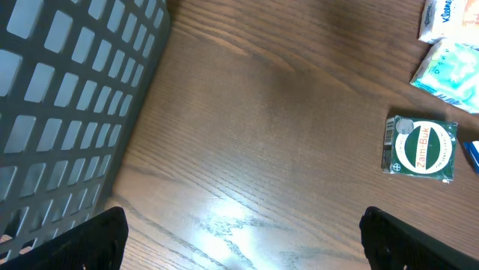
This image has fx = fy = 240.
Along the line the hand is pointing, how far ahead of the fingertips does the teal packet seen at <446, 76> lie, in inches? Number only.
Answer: 7.2
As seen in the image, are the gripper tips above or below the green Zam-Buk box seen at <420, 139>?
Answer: Below
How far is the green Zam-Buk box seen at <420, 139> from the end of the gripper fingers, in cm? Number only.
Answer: 25.2
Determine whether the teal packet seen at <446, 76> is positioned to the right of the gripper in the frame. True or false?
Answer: True
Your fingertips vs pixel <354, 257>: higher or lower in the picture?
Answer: Higher
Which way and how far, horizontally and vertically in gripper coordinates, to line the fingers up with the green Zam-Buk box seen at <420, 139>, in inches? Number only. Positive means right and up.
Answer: [7.5, -1.7]
